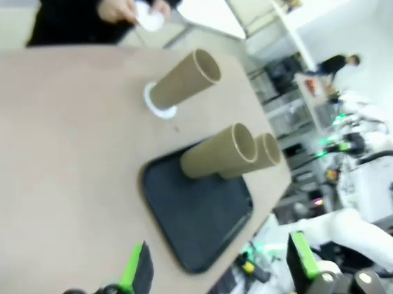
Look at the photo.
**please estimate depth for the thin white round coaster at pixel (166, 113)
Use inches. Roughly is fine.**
~24 inches

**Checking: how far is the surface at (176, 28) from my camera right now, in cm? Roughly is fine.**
~241 centimeters

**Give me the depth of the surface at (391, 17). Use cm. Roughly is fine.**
~283 centimeters

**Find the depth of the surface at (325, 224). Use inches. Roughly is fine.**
~33 inches

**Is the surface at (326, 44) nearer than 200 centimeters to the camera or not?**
No

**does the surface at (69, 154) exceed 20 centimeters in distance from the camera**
Yes

